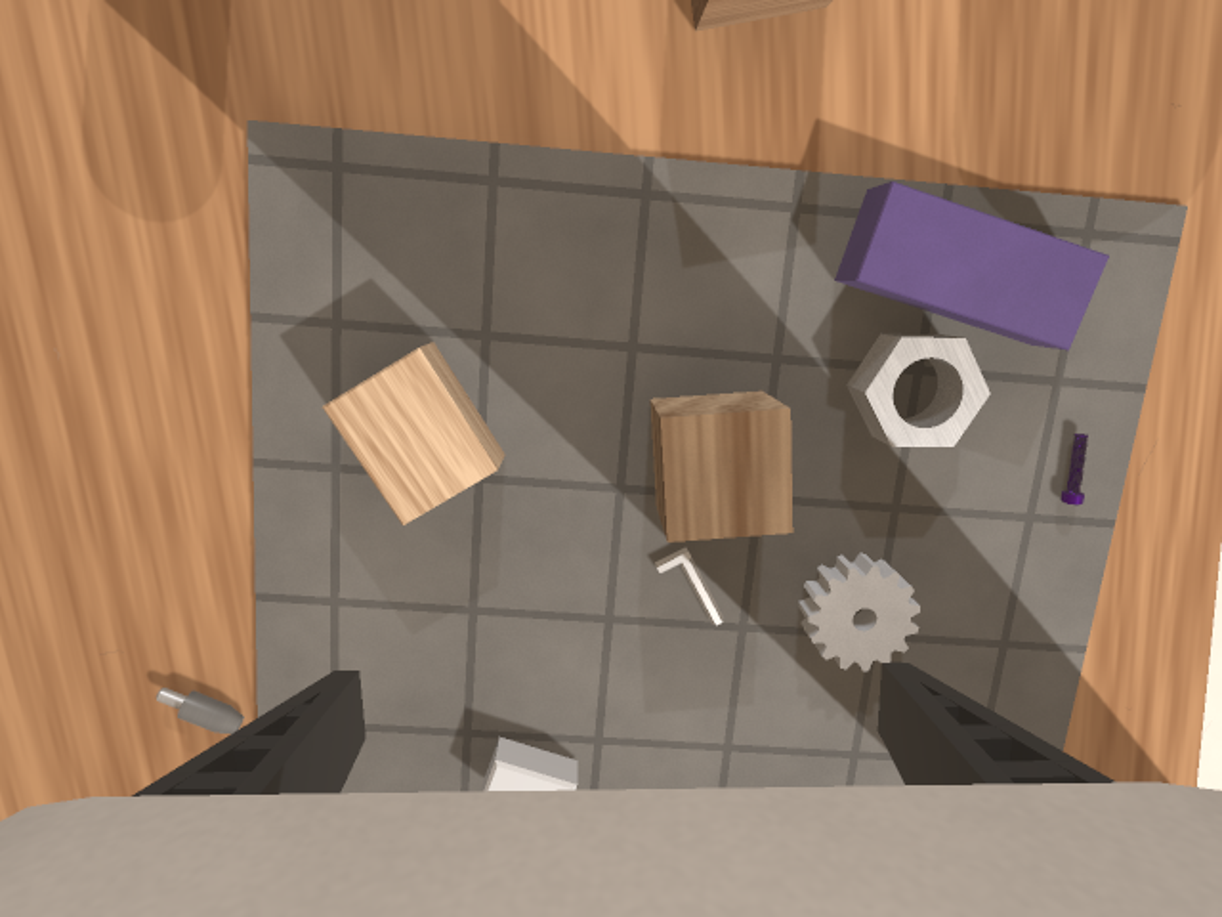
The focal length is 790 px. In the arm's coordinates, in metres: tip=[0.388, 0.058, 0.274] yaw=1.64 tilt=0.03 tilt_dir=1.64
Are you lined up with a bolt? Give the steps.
Bolt: pixel (1075, 472)
Spot straight below the gripper: (599, 442)
Offset right in the image ≈ 0.180 m
Offset up in the image ≈ -0.016 m
Image right, in the arm's axes = (cos(yaw), sin(yaw)) = (cos(1.64), sin(1.64)) = (-0.069, 0.998)
Image up, in the arm's axes = (-sin(yaw), cos(yaw)) = (-0.998, -0.069)
Move = offset right * image right + offset up * image up = 0.180 * (-0.069, 0.998) + (-0.016) * (-0.998, -0.069) = (0.004, 0.181) m
New position = tip + move = (0.388, 0.058) + (0.004, 0.181) = (0.392, 0.239) m
Length of the move = sqrt(0.004^2 + 0.181^2) = 0.181 m
Lined up (within 0.02 m)? 0.181 >= 0.02, so no
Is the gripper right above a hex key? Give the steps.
Hex key: pixel (694, 579)
Spot straight below the gripper: (599, 442)
Offset right in the image ≈ 0.035 m
Offset up in the image ≈ -0.055 m
Image right, in the arm's axes = (cos(yaw), sin(yaw)) = (cos(1.64), sin(1.64)) = (-0.069, 0.998)
Image up, in the arm's axes = (-sin(yaw), cos(yaw)) = (-0.998, -0.069)
Move = offset right * image right + offset up * image up = 0.035 * (-0.069, 0.998) + (-0.055) * (-0.998, -0.069) = (0.052, 0.039) m
New position = tip + move = (0.388, 0.058) + (0.052, 0.039) = (0.440, 0.097) m
Length of the move = sqrt(0.052^2 + 0.039^2) = 0.065 m
Lined up (within 0.02 m)? 0.065 >= 0.02, so no
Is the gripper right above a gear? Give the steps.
Gear: pixel (869, 623)
Spot straight below the gripper: (599, 442)
Offset right in the image ≈ 0.102 m
Offset up in the image ≈ -0.072 m
Image right, in the arm's axes = (cos(yaw), sin(yaw)) = (cos(1.64), sin(1.64)) = (-0.069, 0.998)
Image up, in the arm's axes = (-sin(yaw), cos(yaw)) = (-0.998, -0.069)
Move = offset right * image right + offset up * image up = 0.102 * (-0.069, 0.998) + (-0.072) * (-0.998, -0.069) = (0.065, 0.107) m
New position = tip + move = (0.388, 0.058) + (0.065, 0.107) = (0.453, 0.165) m
Length of the move = sqrt(0.065^2 + 0.107^2) = 0.125 m
Lined up (within 0.02 m)? 0.125 >= 0.02, so no
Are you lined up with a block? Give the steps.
Block: pixel (417, 432)
Spot straight below the gripper: (599, 442)
Offset right in the image ≈ -0.063 m
Offset up in the image ≈ 0.009 m
Image right, in the arm's axes = (cos(yaw), sin(yaw)) = (cos(1.64), sin(1.64)) = (-0.069, 0.998)
Image up, in the arm's axes = (-sin(yaw), cos(yaw)) = (-0.998, -0.069)
Move = offset right * image right + offset up * image up = -0.063 * (-0.069, 0.998) + 0.009 * (-0.998, -0.069) = (-0.005, -0.063) m
New position = tip + move = (0.388, 0.058) + (-0.005, -0.063) = (0.383, -0.005) m
Length of the move = sqrt((-0.005)^2 + (-0.063)^2) = 0.063 m
Lined up (within 0.02 m)? 0.063 >= 0.02, so no
